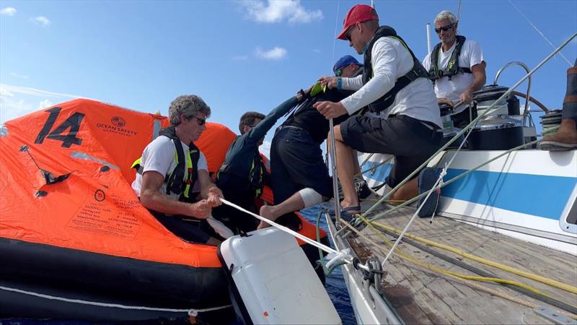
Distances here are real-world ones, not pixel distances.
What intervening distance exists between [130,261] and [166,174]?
0.91 m

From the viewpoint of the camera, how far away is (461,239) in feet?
8.91

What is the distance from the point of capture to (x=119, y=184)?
3.30 meters

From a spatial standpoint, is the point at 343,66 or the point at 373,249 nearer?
the point at 373,249

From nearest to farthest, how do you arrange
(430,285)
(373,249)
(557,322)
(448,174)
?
(557,322) → (430,285) → (373,249) → (448,174)

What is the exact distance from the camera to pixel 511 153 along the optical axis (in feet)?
10.1

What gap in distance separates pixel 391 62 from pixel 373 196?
1.99m

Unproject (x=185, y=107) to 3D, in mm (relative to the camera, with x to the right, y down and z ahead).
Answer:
(-1004, -539, 3473)

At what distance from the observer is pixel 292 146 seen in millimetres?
3623

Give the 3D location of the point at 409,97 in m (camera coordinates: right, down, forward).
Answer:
(1.17, -0.63, 3.44)

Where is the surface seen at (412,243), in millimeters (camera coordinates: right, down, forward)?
(938, 612, 2682)

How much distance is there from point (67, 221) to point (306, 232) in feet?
7.10

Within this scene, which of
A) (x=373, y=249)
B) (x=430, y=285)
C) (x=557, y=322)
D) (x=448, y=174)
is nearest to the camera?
(x=557, y=322)

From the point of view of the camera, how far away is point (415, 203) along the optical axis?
13.1 ft

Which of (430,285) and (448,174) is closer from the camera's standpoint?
(430,285)

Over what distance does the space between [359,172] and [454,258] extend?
2.58 meters

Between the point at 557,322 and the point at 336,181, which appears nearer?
the point at 557,322

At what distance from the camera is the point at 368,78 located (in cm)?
363

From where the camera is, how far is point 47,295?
8.89 ft

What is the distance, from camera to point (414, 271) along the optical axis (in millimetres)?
2176

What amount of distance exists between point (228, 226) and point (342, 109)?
1.80 meters

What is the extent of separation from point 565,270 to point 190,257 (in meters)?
2.44

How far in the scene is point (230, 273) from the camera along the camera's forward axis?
243 cm
